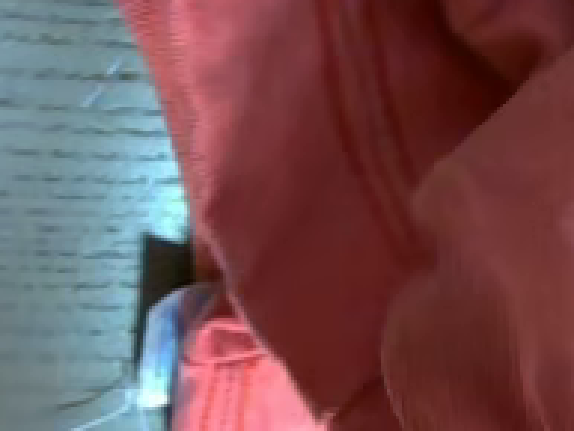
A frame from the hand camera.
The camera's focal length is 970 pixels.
1. Pixel <343, 126> nearer to the lens than pixel <168, 301>?
Yes.
2. Pixel <266, 138> to pixel <343, 126>, how far (meters)?
0.012
3. Check whether the distance from the camera to pixel <188, 120> is below 0.08 meters.
No.
4. What's the z-distance of pixel <281, 206> from the camera (meters)?
0.156
5. If I'm looking through this camera, how far away is pixel <245, 153> (meters)?
0.154
6. How distant is pixel <245, 153> from pixel <521, 28> (meters)?
0.046
7. Range to pixel <266, 138> (meters)?
0.153
